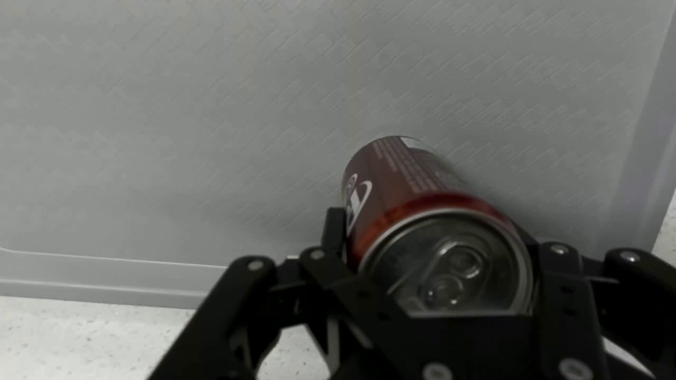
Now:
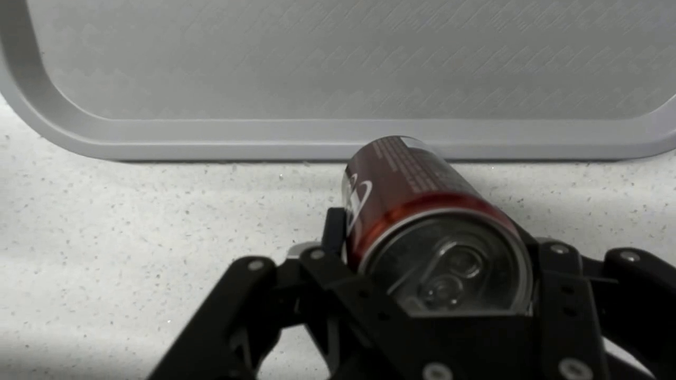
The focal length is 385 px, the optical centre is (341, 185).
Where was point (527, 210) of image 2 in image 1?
hidden
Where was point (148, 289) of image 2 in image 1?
out of view
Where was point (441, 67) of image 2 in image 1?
hidden
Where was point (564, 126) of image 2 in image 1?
hidden
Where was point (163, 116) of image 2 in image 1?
[66, 251]
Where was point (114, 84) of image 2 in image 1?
[16, 218]
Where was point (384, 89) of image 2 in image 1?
[294, 244]
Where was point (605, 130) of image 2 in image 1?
hidden
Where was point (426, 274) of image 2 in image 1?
moved
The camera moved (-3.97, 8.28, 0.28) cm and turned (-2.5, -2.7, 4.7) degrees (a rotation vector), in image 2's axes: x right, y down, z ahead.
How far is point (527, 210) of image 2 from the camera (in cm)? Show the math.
Match in image 1: hidden, so can't triangulate
Depth ≈ 25.6 cm
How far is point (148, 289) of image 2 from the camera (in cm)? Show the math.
Match in image 1: out of view, so can't triangulate
Depth ≈ 27.7 cm
